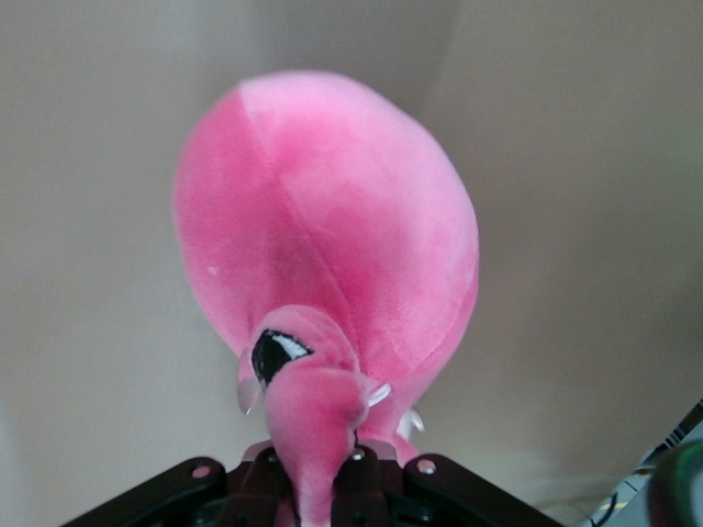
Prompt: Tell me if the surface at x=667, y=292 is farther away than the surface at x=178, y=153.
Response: Yes.

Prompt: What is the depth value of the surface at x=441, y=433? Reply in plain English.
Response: It's about 67.8 cm away.

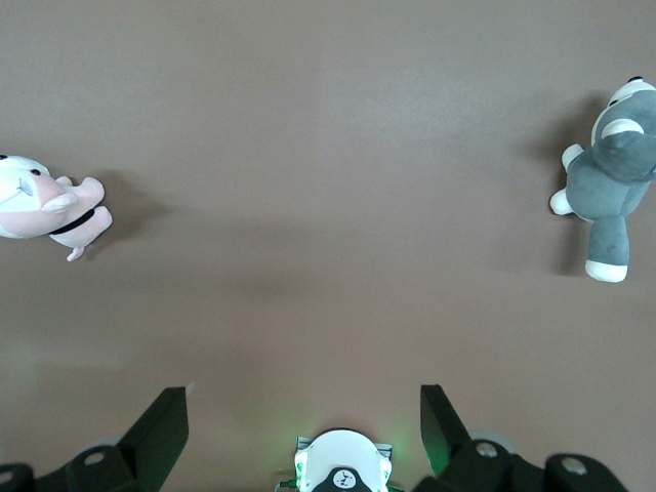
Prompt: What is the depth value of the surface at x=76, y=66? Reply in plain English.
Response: It's about 64.3 cm away.

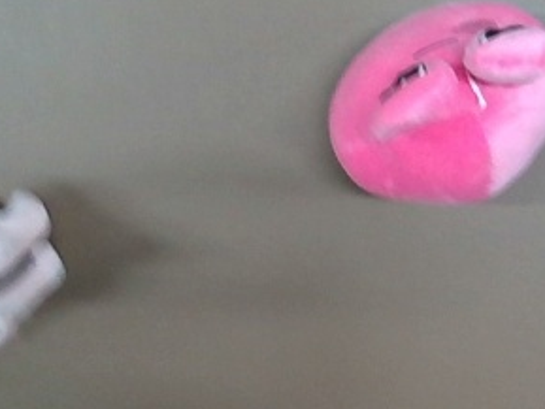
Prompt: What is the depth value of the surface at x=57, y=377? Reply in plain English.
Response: It's about 77.9 cm away.

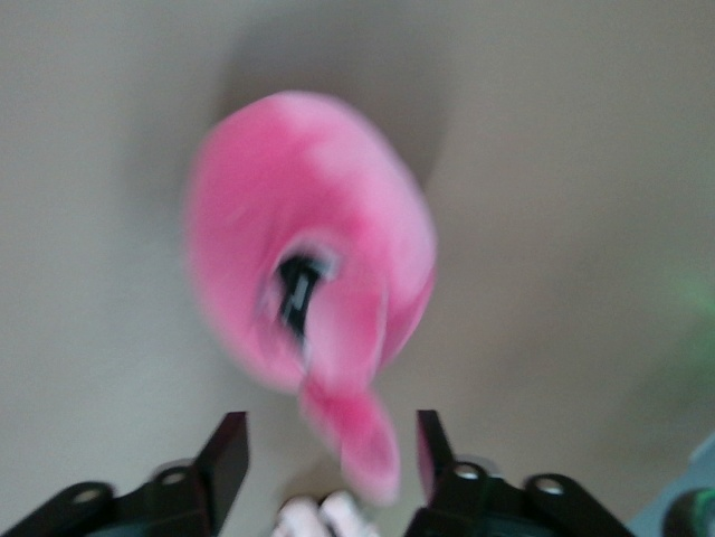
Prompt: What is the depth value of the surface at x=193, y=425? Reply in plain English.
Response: It's about 45.9 cm away.

